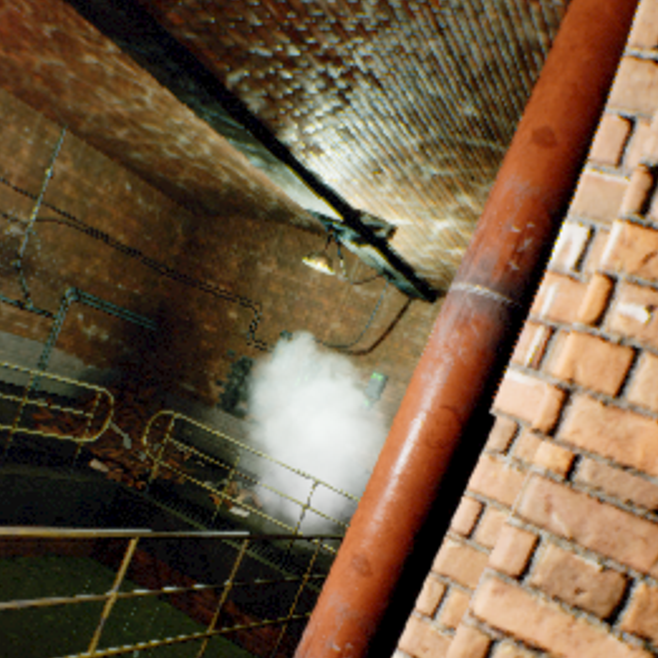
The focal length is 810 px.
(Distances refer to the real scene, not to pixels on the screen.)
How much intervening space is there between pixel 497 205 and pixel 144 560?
1050cm

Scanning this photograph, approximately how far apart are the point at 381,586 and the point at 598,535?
613 millimetres

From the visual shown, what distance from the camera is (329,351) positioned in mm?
13371

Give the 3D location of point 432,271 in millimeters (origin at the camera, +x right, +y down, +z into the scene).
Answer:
(1402, -693, 11512)

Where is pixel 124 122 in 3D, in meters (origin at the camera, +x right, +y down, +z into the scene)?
(-2.74, -2.63, 11.42)

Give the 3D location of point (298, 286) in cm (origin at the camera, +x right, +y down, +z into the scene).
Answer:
(-53, -60, 1390)

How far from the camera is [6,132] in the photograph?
11.3 meters

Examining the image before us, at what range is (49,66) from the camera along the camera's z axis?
33.4ft

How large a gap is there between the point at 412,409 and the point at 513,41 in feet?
13.3

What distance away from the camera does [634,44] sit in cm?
158

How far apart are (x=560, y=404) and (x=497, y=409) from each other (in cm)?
34

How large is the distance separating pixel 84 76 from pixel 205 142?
1.60m

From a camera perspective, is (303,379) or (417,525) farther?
(303,379)

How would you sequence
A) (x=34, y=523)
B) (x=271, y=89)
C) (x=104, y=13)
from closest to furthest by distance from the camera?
1. (x=104, y=13)
2. (x=271, y=89)
3. (x=34, y=523)

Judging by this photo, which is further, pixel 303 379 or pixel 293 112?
pixel 303 379

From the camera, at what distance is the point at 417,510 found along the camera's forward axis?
1.76m

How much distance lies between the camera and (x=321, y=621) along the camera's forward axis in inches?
70.2

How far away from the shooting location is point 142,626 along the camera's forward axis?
11.0 m

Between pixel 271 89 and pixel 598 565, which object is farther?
pixel 271 89

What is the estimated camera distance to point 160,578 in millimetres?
11056

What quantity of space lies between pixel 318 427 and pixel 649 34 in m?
11.8

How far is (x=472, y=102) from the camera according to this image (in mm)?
6394

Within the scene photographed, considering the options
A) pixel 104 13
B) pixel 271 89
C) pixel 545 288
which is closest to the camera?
pixel 545 288
